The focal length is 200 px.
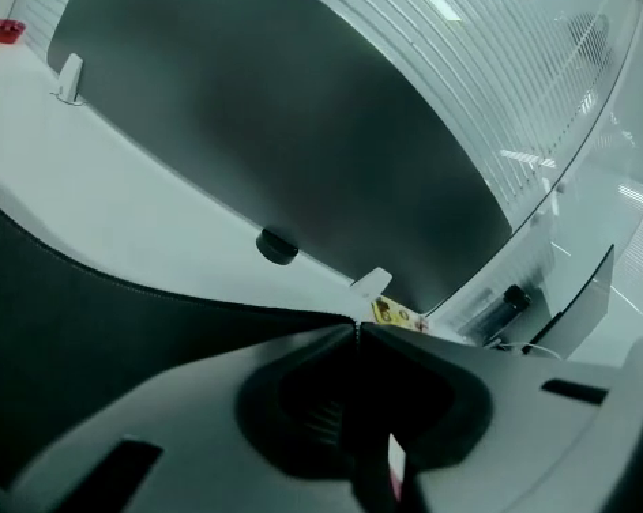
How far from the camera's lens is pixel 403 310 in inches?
13.91

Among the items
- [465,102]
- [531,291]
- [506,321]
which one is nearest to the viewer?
[465,102]

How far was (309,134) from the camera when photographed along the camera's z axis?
19.0cm

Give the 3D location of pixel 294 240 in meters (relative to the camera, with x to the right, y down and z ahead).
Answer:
(-0.034, -0.021, 0.265)

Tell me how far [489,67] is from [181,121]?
1.312 feet

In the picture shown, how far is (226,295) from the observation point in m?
0.179

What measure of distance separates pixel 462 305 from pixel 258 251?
18.71 inches

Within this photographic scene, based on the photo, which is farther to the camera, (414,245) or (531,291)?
(531,291)

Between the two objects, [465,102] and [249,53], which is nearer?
[249,53]

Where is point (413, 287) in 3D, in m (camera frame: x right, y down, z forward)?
(0.153, 0.056, 0.327)

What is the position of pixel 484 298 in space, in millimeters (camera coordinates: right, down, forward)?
(411, 122, 432)

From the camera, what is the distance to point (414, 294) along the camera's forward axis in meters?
0.338

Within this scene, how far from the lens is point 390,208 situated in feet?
0.793

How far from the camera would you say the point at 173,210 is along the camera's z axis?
19.4cm

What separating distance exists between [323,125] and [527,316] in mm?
712

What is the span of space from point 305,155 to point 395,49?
170 millimetres

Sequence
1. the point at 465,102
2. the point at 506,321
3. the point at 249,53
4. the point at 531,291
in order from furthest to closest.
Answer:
the point at 531,291, the point at 506,321, the point at 465,102, the point at 249,53

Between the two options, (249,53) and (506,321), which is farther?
(506,321)

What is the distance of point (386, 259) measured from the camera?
28.8 cm

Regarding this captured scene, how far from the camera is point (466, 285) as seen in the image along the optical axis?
375mm

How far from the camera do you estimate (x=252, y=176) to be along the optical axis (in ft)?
0.707

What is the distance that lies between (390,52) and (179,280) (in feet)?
1.040

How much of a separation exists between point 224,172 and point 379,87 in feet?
0.624
